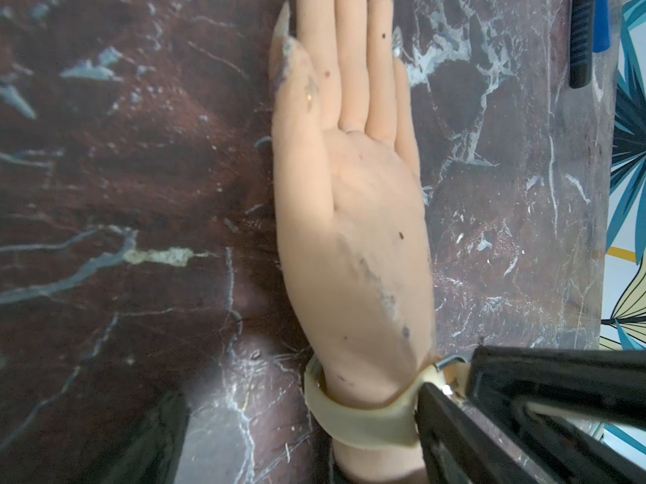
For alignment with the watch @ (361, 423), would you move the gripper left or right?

Right.

